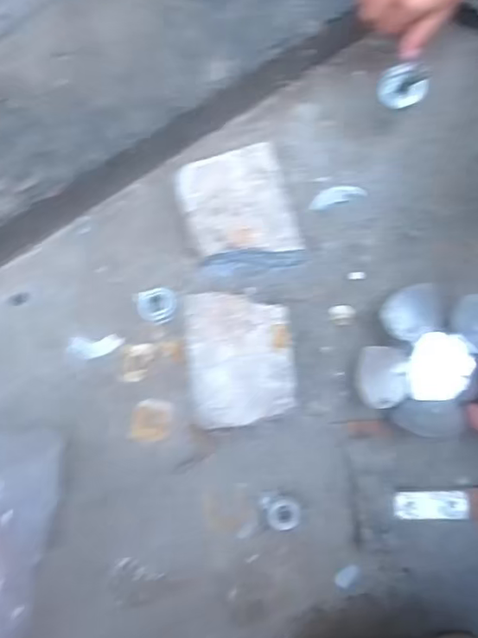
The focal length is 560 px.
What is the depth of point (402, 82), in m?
0.550
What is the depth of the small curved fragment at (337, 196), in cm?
63.1
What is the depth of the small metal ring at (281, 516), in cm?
59.2
